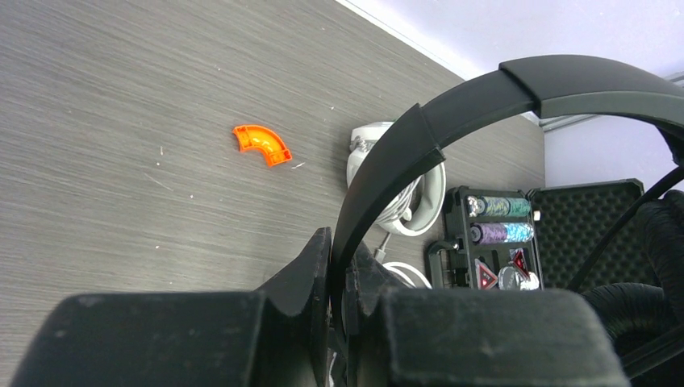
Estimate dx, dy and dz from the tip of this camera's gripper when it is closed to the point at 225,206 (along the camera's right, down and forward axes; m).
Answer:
(-0.152, -0.003, 0.313)

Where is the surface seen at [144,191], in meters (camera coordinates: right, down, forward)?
(-0.237, -0.005, 0.416)

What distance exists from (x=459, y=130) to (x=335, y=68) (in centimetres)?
55.7

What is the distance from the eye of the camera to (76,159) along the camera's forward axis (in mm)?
386

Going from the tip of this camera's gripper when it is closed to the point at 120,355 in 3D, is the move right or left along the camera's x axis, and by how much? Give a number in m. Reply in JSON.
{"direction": "left", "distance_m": 0.017}

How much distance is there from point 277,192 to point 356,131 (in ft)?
0.49

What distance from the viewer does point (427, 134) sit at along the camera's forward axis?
8.7 centimetres

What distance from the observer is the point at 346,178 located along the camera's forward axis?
1.877ft

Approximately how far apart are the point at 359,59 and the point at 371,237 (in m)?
0.32

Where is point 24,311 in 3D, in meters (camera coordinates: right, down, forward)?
(-0.315, 0.115, 0.343)

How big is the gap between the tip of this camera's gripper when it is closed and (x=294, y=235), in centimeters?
36.6

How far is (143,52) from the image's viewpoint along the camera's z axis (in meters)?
0.44

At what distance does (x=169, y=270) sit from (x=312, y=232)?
0.20 meters

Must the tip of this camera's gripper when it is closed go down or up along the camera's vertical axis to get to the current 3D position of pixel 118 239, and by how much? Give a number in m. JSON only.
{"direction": "down", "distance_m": 0.031}

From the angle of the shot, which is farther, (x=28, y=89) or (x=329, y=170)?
(x=329, y=170)

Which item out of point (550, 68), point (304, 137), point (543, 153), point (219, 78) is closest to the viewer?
point (550, 68)

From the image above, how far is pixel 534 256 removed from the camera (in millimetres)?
720

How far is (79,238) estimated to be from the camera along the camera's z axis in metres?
0.38

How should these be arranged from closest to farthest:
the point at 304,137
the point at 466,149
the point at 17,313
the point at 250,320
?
the point at 250,320, the point at 17,313, the point at 304,137, the point at 466,149

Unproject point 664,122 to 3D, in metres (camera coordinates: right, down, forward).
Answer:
(0.080, -0.018, 0.086)

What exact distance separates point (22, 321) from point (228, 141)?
0.29 meters

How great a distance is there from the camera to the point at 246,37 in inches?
20.57

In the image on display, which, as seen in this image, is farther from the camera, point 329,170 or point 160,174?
point 329,170

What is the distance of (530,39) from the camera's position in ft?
2.27

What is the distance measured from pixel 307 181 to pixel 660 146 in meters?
0.77

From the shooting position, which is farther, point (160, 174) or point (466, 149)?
point (466, 149)

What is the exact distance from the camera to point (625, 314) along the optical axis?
0.468 feet
